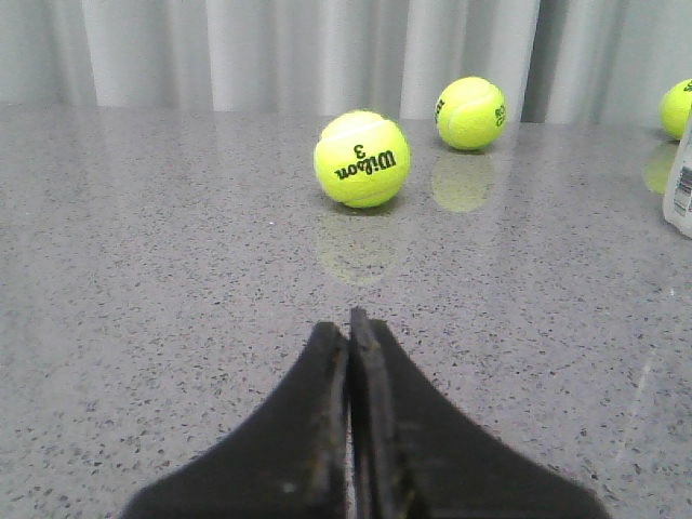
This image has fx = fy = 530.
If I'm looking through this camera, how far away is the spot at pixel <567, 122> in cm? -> 61.6
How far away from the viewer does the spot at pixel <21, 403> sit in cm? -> 20.5
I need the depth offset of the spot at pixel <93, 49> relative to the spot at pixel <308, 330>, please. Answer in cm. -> 34.2
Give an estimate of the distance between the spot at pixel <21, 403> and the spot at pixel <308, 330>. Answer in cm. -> 11.7
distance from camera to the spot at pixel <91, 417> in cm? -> 19.9
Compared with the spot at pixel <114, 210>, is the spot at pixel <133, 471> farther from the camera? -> no
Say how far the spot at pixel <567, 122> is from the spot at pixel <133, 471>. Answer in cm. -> 58.3
